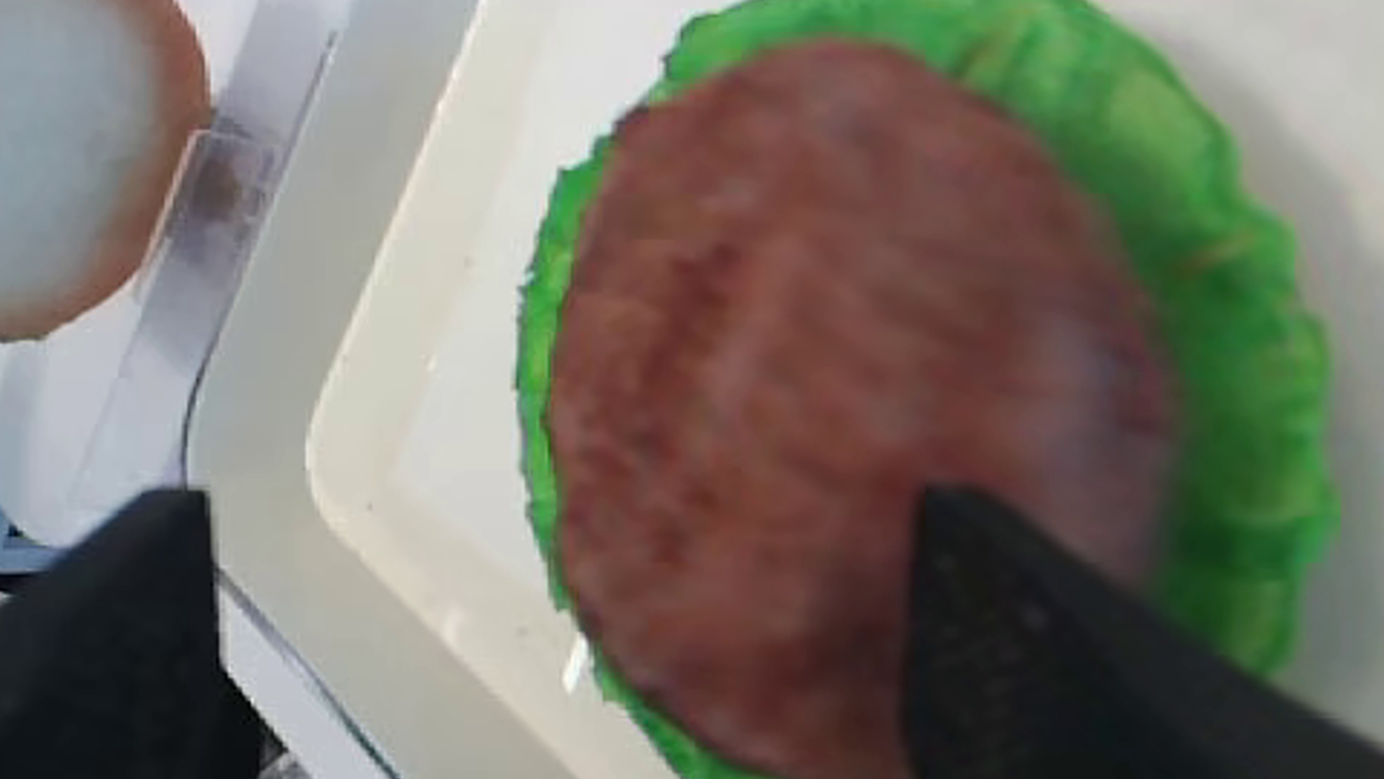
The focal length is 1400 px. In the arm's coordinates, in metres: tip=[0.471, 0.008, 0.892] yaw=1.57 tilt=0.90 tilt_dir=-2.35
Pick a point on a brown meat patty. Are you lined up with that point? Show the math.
Brown meat patty: pixel (846, 390)
Going straight down, the gripper lands at: (803, 579)
Gap right in the picture ≈ 0.007 m
Gap up in the picture ≈ 0.020 m
Picture right, in the arm's axes = (cos(yaw), sin(yaw)) = (cos(1.57), sin(1.57)) = (0.001, 1.000)
Picture up, in the arm's axes = (-sin(yaw), cos(yaw)) = (-1.000, 0.001)
Move = gap right × picture right + gap up × picture up = 0.007 × (0.001, 1.000) + 0.020 × (-1.000, 0.001) = (-0.020, 0.007) m
Target = tip + move = (0.471, 0.008) + (-0.020, 0.007) = (0.451, 0.015) m
Length of the move = √((-0.020)² + 0.007²) = 0.021 m
Lined up (within 0.02 m)? 0.021 ≥ 0.02, so no
